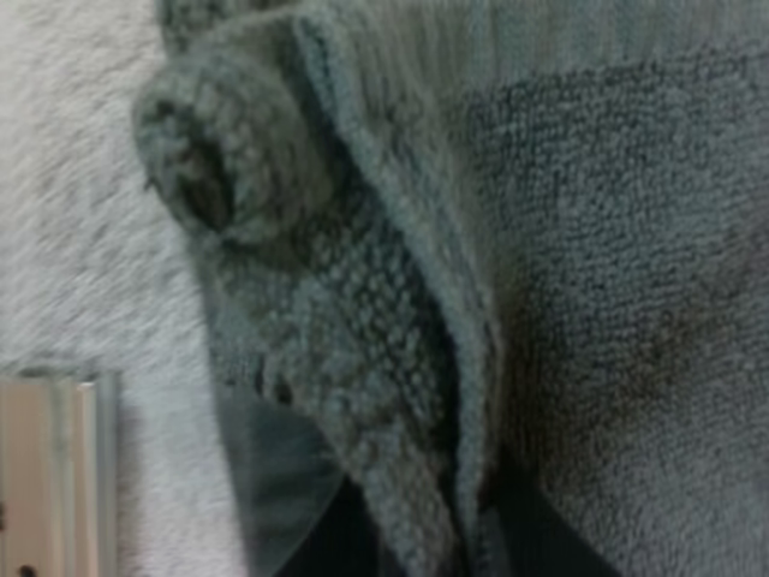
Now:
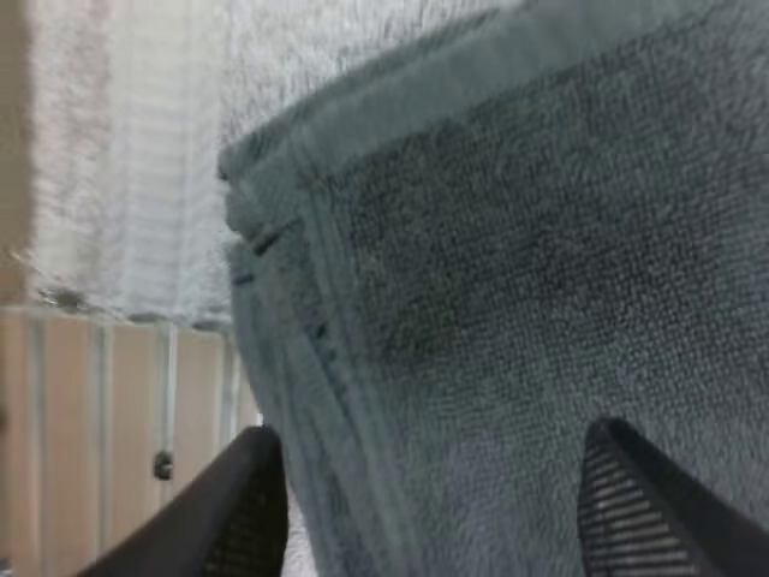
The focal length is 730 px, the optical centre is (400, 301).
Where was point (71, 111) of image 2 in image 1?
out of view
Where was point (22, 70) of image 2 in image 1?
out of view
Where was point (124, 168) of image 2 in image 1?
out of view
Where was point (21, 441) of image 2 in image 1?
out of view
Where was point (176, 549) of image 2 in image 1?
on the gripper
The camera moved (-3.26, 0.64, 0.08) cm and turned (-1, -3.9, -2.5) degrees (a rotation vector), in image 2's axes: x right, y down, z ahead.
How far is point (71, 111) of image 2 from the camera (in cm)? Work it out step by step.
In image 1: out of view, so can't triangulate
Depth ~ 19.7 cm
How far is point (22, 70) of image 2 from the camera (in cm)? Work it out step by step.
In image 1: out of view, so can't triangulate
Depth ~ 19.4 cm
